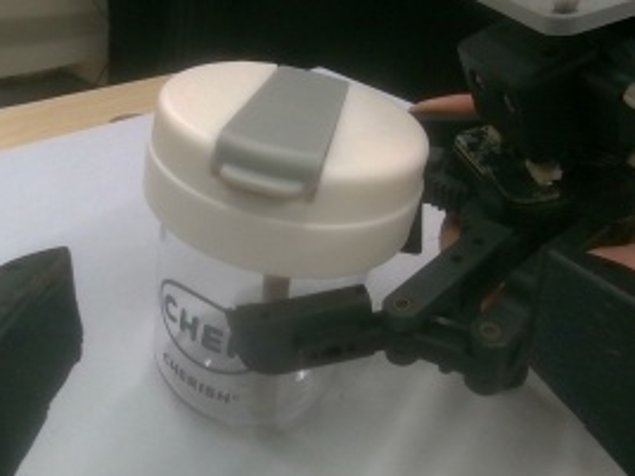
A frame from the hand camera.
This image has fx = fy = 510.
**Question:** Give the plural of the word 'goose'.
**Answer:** Geese

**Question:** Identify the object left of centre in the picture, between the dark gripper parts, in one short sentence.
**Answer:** It is a clear container with printed lettering.

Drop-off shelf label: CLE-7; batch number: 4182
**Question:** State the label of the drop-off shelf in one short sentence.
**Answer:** The drop-off shelf label is CLE-7.

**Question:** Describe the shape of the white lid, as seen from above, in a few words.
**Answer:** Round, like a disc

**Question:** What depth does the camera see the surface at (522, 169) at in metres? A rough figure will do.
**Answer:** 0.16

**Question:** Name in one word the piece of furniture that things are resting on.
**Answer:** Table

**Question:** Tell me whether the cream lid located at (283, 166) is closer to the camera than the surface at (451, 389). Answer yes or no.
**Answer:** yes

**Question:** Estimate how far from the lens the surface at (86, 420) is. [metres] A rough figure will do.
**Answer:** 0.17

